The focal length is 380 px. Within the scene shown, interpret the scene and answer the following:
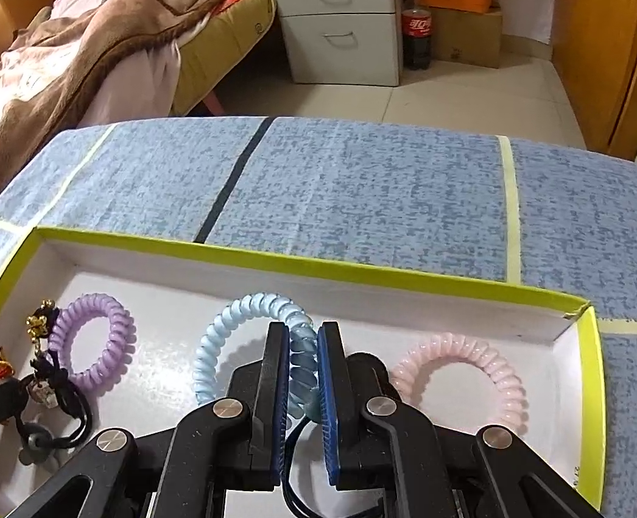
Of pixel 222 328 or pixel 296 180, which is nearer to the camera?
pixel 222 328

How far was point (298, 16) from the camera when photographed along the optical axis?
1.02 meters

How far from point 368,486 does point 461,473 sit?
0.065 ft

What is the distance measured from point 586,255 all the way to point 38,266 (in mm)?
299

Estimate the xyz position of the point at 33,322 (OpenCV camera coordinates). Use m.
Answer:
(-0.146, 0.035, 0.151)

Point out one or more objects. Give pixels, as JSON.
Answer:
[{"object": "purple spiral tie", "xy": [95, 344]}, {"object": "light blue spiral hair tie", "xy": [242, 319]}, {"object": "pink spiral tie", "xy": [461, 374]}]

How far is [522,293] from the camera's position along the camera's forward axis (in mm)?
115

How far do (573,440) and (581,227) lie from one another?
11.0cm

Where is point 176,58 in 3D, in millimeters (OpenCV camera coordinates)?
(-316, -447, 711)

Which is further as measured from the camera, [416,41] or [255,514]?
[416,41]

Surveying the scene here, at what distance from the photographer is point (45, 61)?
821 millimetres

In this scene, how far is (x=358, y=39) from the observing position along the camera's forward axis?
104.7 cm

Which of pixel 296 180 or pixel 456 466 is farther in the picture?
pixel 296 180

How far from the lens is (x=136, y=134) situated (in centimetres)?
26.5

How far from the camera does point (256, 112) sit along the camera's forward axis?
118.4cm

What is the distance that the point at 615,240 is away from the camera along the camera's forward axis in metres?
0.15

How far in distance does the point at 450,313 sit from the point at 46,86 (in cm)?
96.8

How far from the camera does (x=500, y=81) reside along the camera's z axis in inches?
44.44
